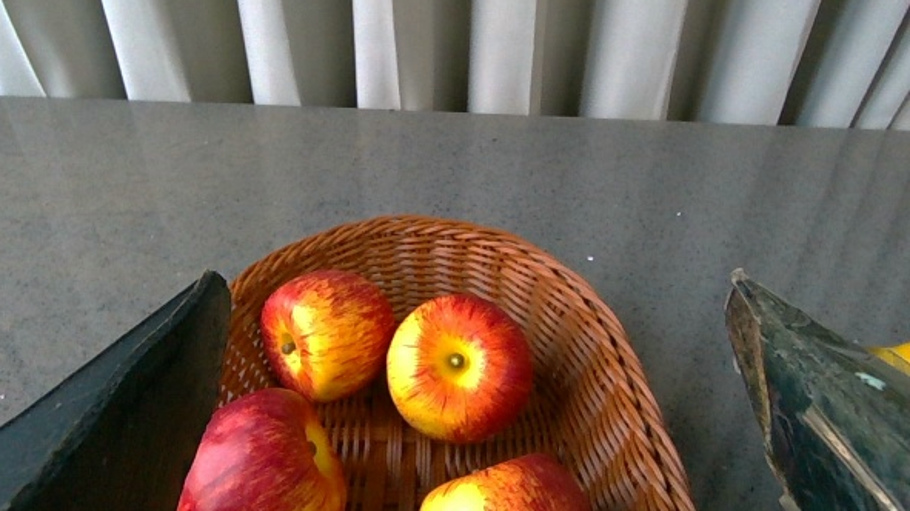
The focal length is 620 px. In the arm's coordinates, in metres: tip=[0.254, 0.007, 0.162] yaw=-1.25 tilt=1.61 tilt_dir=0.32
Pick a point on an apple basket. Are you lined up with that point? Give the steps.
Apple basket: pixel (593, 411)
Spot straight below the gripper: below the image
Offset right in the image ≈ 0.084 m
Offset up in the image ≈ 0.131 m
Image right, in the arm's axes = (cos(yaw), sin(yaw)) = (cos(-1.25), sin(-1.25)) = (0.315, -0.949)
Image up, in the arm's axes = (-sin(yaw), cos(yaw)) = (0.949, 0.315)
Move = offset right × image right + offset up × image up = 0.084 × (0.315, -0.949) + 0.131 × (0.949, 0.315) = (0.151, -0.038) m
Goal = tip + move = (0.254, 0.007) + (0.151, -0.038) = (0.405, -0.031) m
Length of the move = √(0.151² + (-0.038)²) = 0.156 m
Lined up (within 0.02 m)? 0.156 ≥ 0.02, so no
